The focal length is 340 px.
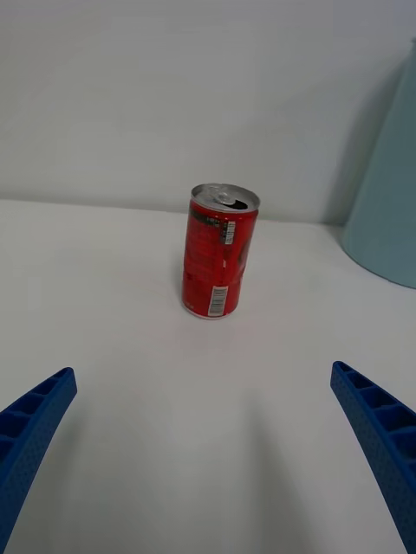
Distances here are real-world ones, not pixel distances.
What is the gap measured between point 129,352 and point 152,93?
300mm

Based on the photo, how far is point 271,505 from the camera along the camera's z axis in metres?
0.163

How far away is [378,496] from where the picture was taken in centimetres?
17.3

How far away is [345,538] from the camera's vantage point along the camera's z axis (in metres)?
0.155

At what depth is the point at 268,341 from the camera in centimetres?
27.0

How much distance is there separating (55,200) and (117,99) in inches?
6.10

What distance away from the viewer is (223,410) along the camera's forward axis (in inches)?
8.18

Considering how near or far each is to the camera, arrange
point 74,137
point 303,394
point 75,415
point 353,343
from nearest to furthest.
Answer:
point 75,415, point 303,394, point 353,343, point 74,137

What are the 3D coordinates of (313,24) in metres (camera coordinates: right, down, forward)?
(0.112, -0.268, 0.355)

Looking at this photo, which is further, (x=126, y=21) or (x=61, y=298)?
(x=126, y=21)

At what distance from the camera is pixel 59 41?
35.3 centimetres

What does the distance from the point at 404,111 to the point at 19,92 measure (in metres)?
0.409

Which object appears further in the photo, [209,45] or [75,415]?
[209,45]

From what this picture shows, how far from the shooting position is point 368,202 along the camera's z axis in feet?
1.258

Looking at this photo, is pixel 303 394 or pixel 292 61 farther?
pixel 292 61

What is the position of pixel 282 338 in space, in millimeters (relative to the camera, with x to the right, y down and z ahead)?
(61, 49, 276)

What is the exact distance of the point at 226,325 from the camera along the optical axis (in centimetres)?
28.2

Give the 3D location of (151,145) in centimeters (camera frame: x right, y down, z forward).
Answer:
(-6.8, -16.4, 41.8)

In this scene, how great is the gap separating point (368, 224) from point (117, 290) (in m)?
0.286

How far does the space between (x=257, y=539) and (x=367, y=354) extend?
0.171m

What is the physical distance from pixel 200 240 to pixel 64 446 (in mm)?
154

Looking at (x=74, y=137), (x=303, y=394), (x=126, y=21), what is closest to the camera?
(x=303, y=394)

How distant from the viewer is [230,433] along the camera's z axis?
0.195 meters
